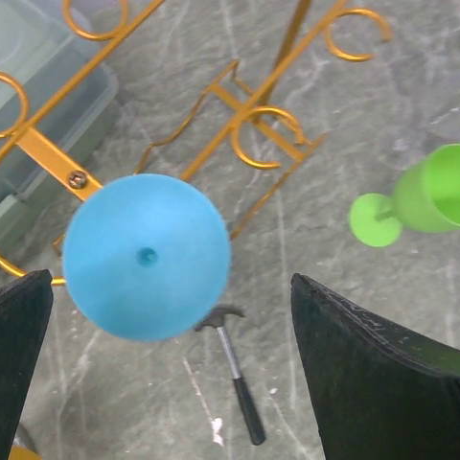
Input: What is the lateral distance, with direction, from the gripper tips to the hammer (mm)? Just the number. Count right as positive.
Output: 93
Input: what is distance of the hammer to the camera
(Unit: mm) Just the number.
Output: 492
